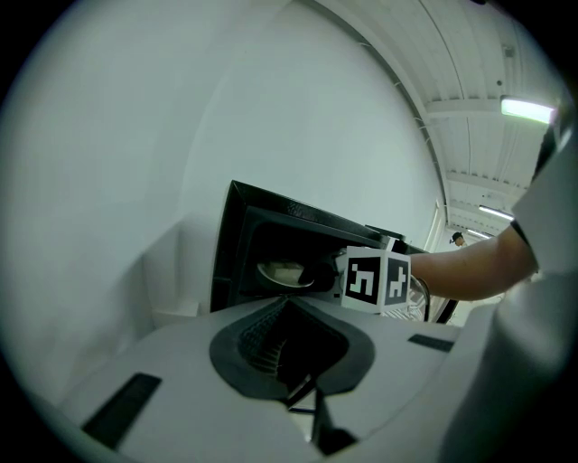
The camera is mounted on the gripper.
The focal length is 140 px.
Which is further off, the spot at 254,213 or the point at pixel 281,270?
the point at pixel 281,270
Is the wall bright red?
No, the wall is white.
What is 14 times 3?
It's 42.
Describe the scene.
A wide-angle view shows a gripper with dark jaws facing a black box-like appliance with an open front and a rounded dish inside. A person's arm reaches in from the right, near a white cube with black square markers. The wall behind is pale, and lights hang from the ceiling at the upper right.
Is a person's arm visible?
Yes, an arm reaches in from the right.
